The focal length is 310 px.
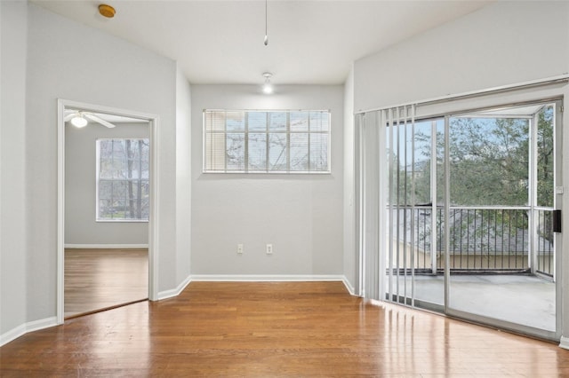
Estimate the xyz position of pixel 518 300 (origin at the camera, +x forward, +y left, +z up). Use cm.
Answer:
(316, -242, -115)

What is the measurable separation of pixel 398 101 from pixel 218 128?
2.46 meters

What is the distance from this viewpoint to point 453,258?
3725mm

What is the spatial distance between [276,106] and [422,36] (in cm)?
202

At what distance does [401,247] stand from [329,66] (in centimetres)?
233

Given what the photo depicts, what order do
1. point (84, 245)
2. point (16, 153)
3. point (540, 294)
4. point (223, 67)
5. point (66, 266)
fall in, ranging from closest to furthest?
point (16, 153) < point (540, 294) < point (223, 67) < point (66, 266) < point (84, 245)

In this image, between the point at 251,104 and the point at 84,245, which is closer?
the point at 251,104

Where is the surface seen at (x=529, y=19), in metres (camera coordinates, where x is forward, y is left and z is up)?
(2.51, -2.01, 1.40)

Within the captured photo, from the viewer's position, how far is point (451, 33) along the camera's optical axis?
2953 millimetres

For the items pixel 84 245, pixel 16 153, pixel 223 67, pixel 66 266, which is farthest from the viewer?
pixel 84 245

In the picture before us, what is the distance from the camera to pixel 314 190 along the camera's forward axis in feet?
14.4

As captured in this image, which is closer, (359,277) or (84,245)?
(359,277)

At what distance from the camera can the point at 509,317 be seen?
2846mm

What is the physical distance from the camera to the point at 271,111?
4.41 metres

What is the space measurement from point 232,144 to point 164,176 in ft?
3.75

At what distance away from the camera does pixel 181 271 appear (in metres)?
4.00

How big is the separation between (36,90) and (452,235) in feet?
14.7

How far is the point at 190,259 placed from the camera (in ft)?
14.2

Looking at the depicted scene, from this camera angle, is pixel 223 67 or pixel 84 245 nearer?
pixel 223 67

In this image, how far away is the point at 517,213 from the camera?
3.15 metres

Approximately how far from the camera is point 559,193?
8.21 feet

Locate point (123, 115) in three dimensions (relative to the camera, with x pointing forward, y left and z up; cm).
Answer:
(338, 178, 81)

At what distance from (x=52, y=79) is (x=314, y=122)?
3038mm
